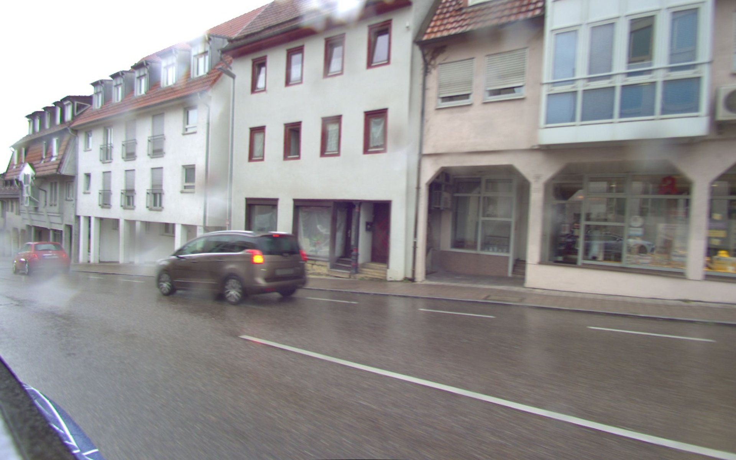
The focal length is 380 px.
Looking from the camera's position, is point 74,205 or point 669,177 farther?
point 74,205

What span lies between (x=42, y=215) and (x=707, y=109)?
40239mm

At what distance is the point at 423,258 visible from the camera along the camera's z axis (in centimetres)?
1154

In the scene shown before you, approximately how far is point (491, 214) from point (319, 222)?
6045 millimetres

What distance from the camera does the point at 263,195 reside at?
50.0 ft

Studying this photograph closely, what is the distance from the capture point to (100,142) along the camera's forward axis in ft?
80.3

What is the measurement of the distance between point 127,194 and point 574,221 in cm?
2311

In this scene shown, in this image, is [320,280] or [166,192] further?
[166,192]

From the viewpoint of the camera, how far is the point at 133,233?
25.1 metres

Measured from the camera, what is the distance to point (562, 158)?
9.50 meters

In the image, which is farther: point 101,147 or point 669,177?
point 101,147

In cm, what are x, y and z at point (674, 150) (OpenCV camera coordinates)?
(681, -165, 834)

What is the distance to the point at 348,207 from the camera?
46.4 ft

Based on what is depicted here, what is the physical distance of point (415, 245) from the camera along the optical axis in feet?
37.6

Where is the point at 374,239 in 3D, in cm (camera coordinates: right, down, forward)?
(43, 35, 1355)

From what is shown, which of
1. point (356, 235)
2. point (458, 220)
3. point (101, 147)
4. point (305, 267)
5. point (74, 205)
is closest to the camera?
point (305, 267)

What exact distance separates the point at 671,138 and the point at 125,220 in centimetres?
2513

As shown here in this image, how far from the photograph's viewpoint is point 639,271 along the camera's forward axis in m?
8.61

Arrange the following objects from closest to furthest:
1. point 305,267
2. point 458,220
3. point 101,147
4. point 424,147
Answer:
point 305,267 < point 424,147 < point 458,220 < point 101,147

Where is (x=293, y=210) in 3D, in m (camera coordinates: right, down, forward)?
(-2.61, -0.68, 14.43)

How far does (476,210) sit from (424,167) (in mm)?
3013

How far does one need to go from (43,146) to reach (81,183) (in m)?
9.17

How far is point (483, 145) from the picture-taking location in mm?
10441
